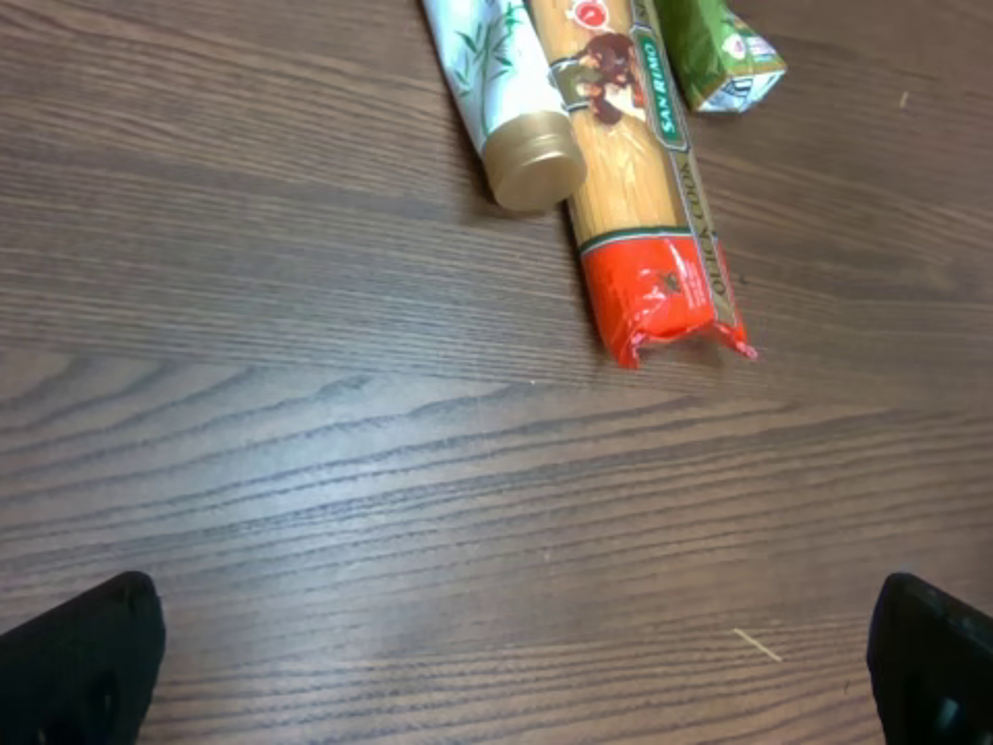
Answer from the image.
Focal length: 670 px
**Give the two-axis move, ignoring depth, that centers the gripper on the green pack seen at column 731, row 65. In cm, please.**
right by 13.0 cm and up by 6.3 cm

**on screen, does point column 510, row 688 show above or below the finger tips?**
below

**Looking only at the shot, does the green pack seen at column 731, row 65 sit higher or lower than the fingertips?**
higher

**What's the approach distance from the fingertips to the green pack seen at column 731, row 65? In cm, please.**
35.7 cm

